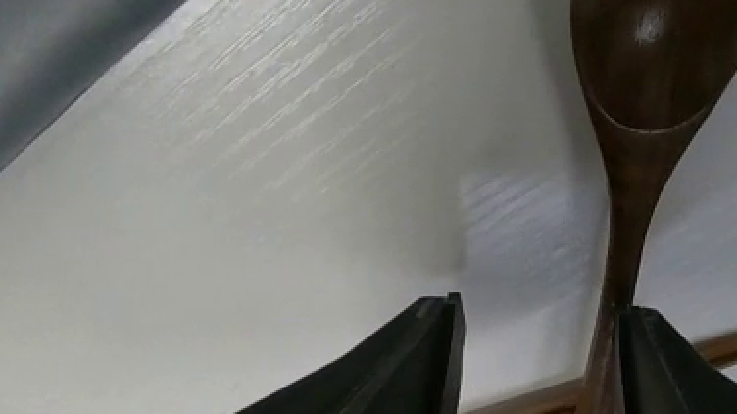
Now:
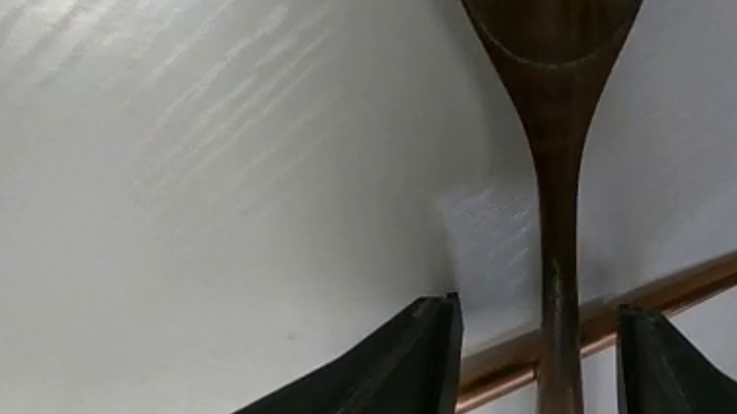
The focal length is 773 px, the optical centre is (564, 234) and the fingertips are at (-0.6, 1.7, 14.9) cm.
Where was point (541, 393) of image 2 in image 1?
out of view
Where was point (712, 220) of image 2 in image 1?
out of view
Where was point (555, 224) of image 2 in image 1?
[619, 276]
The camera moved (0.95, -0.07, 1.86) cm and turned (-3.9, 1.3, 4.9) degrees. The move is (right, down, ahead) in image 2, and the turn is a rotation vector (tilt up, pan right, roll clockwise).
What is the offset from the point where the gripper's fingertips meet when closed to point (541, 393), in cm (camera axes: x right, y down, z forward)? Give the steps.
In image 1: out of view, so can't triangulate
Depth by eye: about 15.5 cm
Right of the camera = (x - centre x) * depth / focal length = (541 - 564) * 15.5 / 773 = -0.5 cm
Down from the camera = (y - centre y) * depth / focal length = (393 - 234) * 15.5 / 773 = 3.2 cm
From the fingertips = (right, down, depth) - fingertips = (-0.5, 3.2, 15.5) - (-0.6, 1.7, 14.9) = (0.1, 1.5, 0.6) cm
Is that point where the fingertips would close? maybe
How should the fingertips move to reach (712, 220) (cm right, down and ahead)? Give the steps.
In image 1: out of view, so can't triangulate
Depth by eye: about 14.9 cm
Right of the camera = (x - centre x) * depth / focal length = (712 - 564) * 14.9 / 773 = 2.9 cm
Down from the camera = (y - centre y) * depth / focal length = (220 - 234) * 14.9 / 773 = -0.3 cm
From the fingertips = (right, down, depth) - fingertips = (2.9, -0.3, 14.9) - (-0.6, 1.7, 14.9) = (3.5, -2.0, 0.0) cm
Is that point where the fingertips would close? maybe
